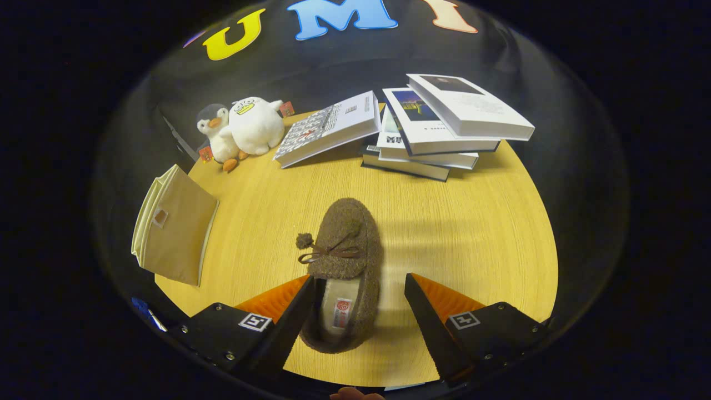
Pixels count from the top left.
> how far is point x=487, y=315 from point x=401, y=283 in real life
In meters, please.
around 0.173 m
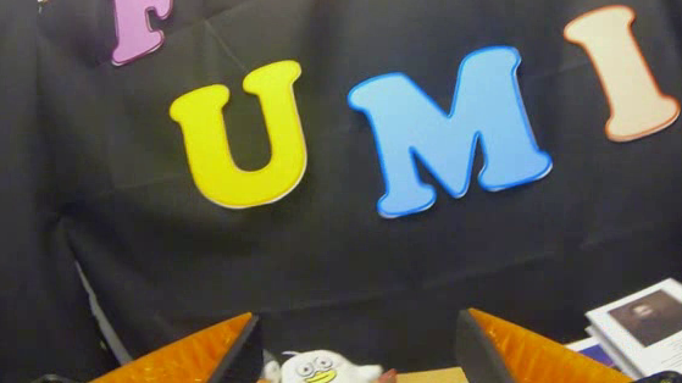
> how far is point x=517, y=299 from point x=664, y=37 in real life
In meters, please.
around 0.704 m
